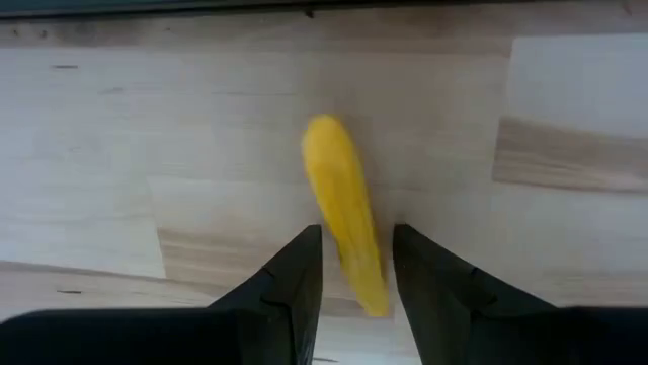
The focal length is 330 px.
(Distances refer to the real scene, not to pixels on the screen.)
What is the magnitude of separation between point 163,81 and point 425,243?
79mm

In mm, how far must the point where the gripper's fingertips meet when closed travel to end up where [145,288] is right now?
76

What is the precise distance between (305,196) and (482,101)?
48 millimetres

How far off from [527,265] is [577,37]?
0.175 feet

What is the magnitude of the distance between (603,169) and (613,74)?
0.020 metres

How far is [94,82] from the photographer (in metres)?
0.088

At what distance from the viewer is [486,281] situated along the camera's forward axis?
0.220 ft

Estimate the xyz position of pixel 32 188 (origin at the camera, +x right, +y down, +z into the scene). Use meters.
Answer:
(-0.096, 0.001, 0.106)

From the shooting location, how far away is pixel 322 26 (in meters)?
0.073

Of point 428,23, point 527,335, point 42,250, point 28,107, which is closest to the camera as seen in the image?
point 527,335

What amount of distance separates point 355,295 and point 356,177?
3.7cm

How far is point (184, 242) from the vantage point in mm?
102

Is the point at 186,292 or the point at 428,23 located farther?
the point at 186,292

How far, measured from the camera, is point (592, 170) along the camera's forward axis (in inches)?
2.87

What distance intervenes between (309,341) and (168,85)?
0.242 ft

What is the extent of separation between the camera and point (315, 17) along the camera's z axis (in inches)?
2.85

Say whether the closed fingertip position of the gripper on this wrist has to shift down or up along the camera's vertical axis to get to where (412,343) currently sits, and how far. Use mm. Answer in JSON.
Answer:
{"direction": "down", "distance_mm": 29}

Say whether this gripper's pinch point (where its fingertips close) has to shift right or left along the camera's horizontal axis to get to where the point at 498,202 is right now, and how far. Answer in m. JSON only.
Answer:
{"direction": "right", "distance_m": 0.031}

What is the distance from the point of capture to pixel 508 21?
0.066 meters

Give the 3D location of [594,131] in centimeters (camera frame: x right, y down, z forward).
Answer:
(5.7, -1.2, 7.0)

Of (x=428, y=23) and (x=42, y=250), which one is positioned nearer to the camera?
(x=428, y=23)

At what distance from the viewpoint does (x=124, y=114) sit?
90 mm

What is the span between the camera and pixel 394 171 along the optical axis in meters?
0.082

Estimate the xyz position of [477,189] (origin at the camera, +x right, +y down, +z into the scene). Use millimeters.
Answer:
(36, 1, 79)

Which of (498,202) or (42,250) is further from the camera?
(42,250)

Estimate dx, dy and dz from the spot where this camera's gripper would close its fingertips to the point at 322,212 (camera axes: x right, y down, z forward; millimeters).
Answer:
(-12, -11, -20)

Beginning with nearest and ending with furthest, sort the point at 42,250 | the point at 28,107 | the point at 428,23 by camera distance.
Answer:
the point at 428,23, the point at 28,107, the point at 42,250
